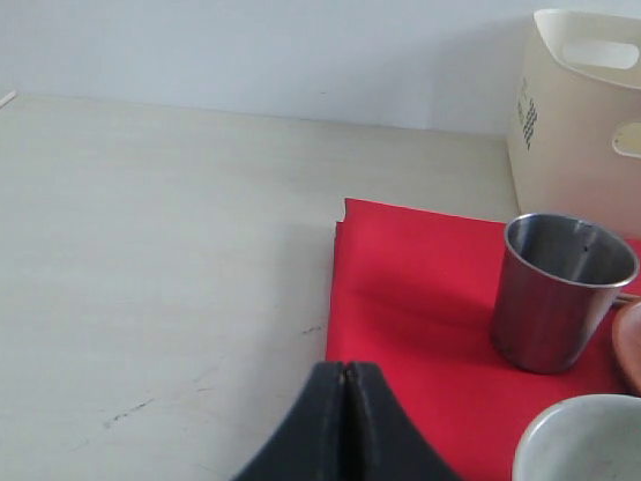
Tell me if the cup at 560,289 would slide into a 5.1 centimeters opening without touching the sides.
Options: No | Yes

No

What's the distance to the cup at 560,289 from the camera position?
Options: 31.5 centimeters | 15.4 centimeters

31.5 centimeters

